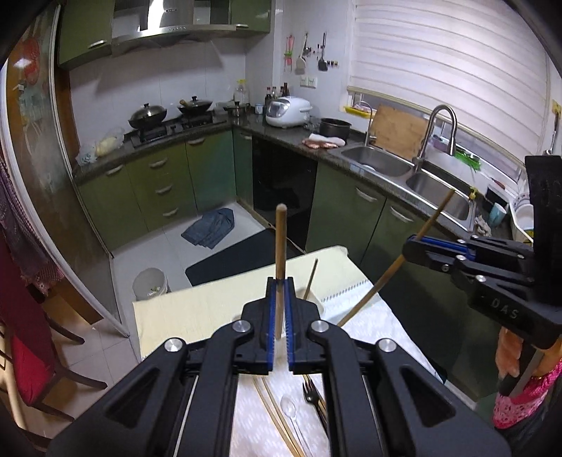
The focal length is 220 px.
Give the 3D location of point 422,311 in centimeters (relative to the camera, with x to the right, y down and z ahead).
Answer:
(71.0, 39.9, 84.8)

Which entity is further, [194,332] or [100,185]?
[100,185]

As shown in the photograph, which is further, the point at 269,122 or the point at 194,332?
the point at 269,122

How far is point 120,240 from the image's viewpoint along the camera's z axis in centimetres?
140.7

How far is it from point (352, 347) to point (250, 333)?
0.122 ft

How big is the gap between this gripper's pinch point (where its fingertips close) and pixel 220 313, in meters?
0.398

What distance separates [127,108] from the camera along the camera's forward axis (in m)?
1.271

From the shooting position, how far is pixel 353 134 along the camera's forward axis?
135.2cm

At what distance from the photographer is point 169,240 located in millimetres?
1619

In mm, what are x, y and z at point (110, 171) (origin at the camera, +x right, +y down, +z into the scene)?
(-1127, -399, 1076)

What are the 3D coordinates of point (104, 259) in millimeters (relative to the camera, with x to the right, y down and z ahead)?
(-1315, 208, 1223)

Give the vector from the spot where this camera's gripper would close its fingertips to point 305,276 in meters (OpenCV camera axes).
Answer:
(0.071, 0.085, 0.432)

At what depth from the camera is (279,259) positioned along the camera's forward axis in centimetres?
13.2

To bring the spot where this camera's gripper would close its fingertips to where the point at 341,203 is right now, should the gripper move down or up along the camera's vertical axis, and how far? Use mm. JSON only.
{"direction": "up", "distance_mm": 175}

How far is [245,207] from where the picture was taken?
1.941 metres

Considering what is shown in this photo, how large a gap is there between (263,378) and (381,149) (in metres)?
1.328

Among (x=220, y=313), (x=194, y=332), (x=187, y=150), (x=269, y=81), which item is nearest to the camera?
(x=194, y=332)

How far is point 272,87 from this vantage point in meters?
1.605

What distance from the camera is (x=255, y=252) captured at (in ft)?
5.154

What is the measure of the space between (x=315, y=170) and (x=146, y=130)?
4.279ft

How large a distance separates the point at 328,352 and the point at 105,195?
5.432 feet

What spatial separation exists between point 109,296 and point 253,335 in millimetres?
1475

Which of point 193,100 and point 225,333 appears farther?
point 193,100

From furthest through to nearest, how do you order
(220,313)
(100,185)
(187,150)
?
1. (187,150)
2. (100,185)
3. (220,313)

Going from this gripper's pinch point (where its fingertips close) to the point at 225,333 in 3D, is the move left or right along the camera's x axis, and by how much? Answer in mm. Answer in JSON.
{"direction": "left", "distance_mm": 19}

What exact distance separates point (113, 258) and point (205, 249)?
85.0cm

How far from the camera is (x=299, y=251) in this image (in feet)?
5.098
